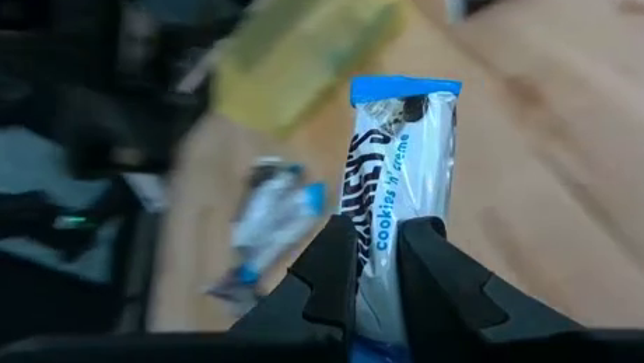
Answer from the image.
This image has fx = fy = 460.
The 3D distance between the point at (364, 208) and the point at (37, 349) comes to eight centimetres.
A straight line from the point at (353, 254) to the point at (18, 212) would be seventy-four centimetres long.
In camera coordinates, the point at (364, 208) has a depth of ten centimetres.
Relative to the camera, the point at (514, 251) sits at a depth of twenty-one centimetres.
